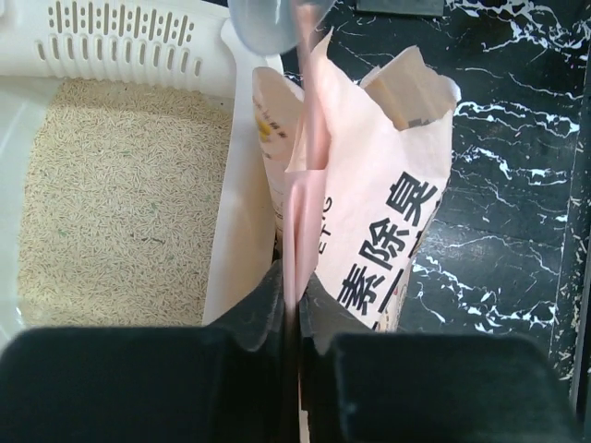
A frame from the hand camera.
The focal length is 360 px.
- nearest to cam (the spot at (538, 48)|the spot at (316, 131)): spot at (316, 131)
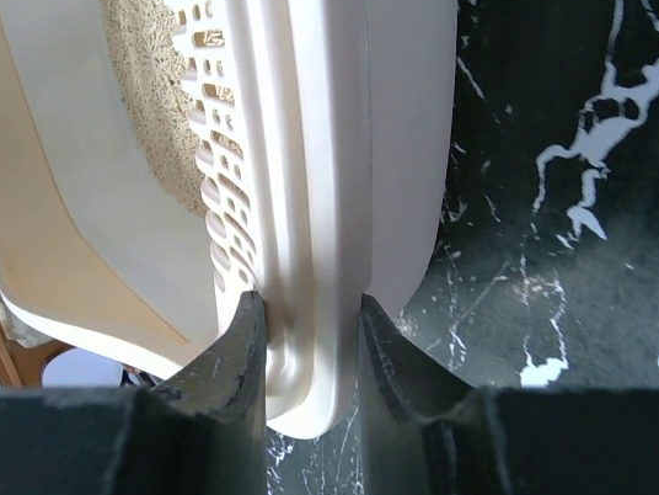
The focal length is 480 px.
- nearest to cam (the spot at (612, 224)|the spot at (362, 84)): spot at (362, 84)
